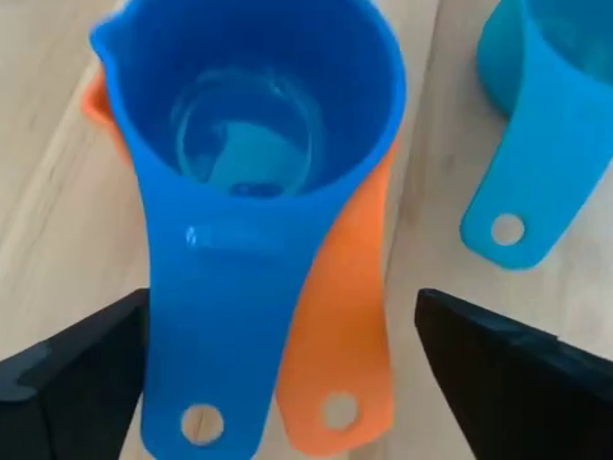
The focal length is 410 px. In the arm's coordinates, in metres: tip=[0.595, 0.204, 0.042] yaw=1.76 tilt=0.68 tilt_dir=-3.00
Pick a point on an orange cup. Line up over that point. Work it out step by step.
Orange cup: pixel (345, 318)
Going straight down, the gripper lands at: (294, 302)
Error right in the picture: about 0.011 m
Error up in the picture: about -0.005 m
Picture right, in the arm's axes = (cos(yaw), sin(yaw)) = (cos(1.76), sin(1.76)) = (-0.188, 0.982)
Picture up, in the arm's axes = (-sin(yaw), cos(yaw)) = (-0.982, -0.188)
Move = error right * picture right + error up * picture up = 0.011 * (-0.188, 0.982) + (-0.005) * (-0.982, -0.188) = (0.003, 0.012) m
Target = tip + move = (0.595, 0.204) + (0.003, 0.012) = (0.598, 0.216) m
Distance to move = sqrt(0.003^2 + 0.012^2) = 0.012 m
Already lined up (within 0.02 m)? 0.012 < 0.02, so yes
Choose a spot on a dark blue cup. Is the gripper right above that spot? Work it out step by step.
Dark blue cup: pixel (256, 141)
Going straight down, the gripper lands at: (294, 302)
Error right in the picture: about -0.010 m
Error up in the picture: about 0.050 m
Picture right, in the arm's axes = (cos(yaw), sin(yaw)) = (cos(1.76), sin(1.76)) = (-0.188, 0.982)
Picture up, in the arm's axes = (-sin(yaw), cos(yaw)) = (-0.982, -0.188)
Move = error right * picture right + error up * picture up = -0.010 * (-0.188, 0.982) + 0.050 * (-0.982, -0.188) = (-0.047, -0.019) m
Target = tip + move = (0.595, 0.204) + (-0.047, -0.019) = (0.548, 0.185) m
Distance to move = sqrt((-0.047)^2 + (-0.019)^2) = 0.051 m
Lined up (within 0.02 m)? 0.051 >= 0.02, so no
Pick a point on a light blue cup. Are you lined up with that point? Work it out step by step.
Light blue cup: pixel (576, 88)
Going straight down, the gripper lands at: (294, 302)
Error right in the picture: about 0.093 m
Error up in the picture: about 0.069 m
Picture right, in the arm's axes = (cos(yaw), sin(yaw)) = (cos(1.76), sin(1.76)) = (-0.188, 0.982)
Picture up, in the arm's axes = (-sin(yaw), cos(yaw)) = (-0.982, -0.188)
Move = error right * picture right + error up * picture up = 0.093 * (-0.188, 0.982) + 0.069 * (-0.982, -0.188) = (-0.085, 0.078) m
Target = tip + move = (0.595, 0.204) + (-0.085, 0.078) = (0.510, 0.282) m
Distance to move = sqrt((-0.085)^2 + 0.078^2) = 0.115 m
Lined up (within 0.02 m)? 0.115 >= 0.02, so no
